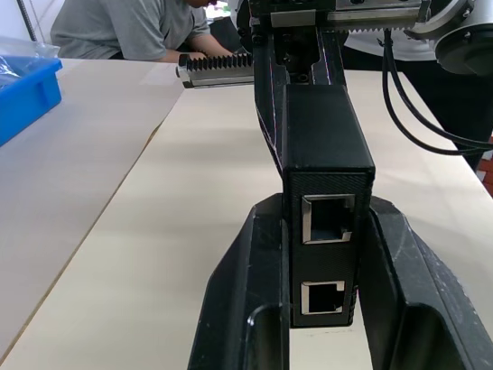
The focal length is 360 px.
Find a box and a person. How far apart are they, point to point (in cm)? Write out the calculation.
Box: pixel (328, 151), depth ≈ 7.7 cm
Person: pixel (135, 15), depth ≈ 95.7 cm
Gap in the image plane ≈ 62.6 cm
Depth gap = 95.7 − 7.7 = 88.0 cm
Straight-line distance = √(gap in the image plane² + depth gap²) = √(62.6² + 88.0²) = 108.0 cm
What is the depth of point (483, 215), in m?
0.349
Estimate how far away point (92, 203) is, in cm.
35.0
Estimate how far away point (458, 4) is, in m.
0.254
